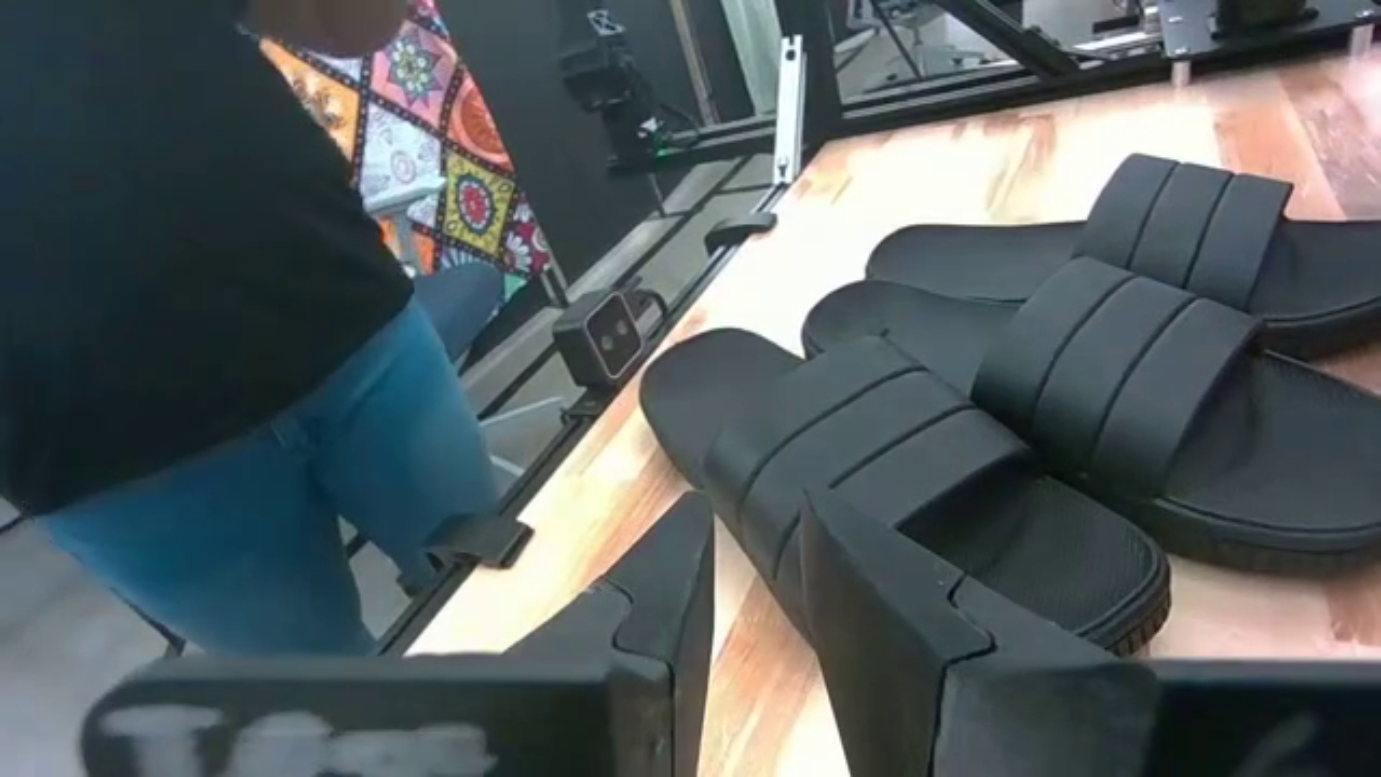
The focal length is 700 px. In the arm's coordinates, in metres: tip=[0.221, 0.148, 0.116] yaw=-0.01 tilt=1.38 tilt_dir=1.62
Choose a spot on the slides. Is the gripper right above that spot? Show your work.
Slides: at (972, 454)
Going straight down, the gripper lands: below the image
Offset right in the image ~ 0.059 m
Offset up in the image ~ 0.101 m
Image right, in the arm's axes = (cos(yaw), sin(yaw)) = (cos(-0.01), sin(-0.01)) = (1.000, -0.010)
Image up, in the arm's axes = (-sin(yaw), cos(yaw)) = (0.010, 1.000)
Move = offset right * image right + offset up * image up = 0.059 * (1.000, -0.010) + 0.101 * (0.010, 1.000) = (0.060, 0.100) m
New position = tip + move = (0.221, 0.148) + (0.060, 0.100) = (0.281, 0.248) m
Distance to move = sqrt(0.060**2 + 0.100**2) = 0.117 m
Lined up (within 0.02 m)? 0.117 >= 0.02, so no
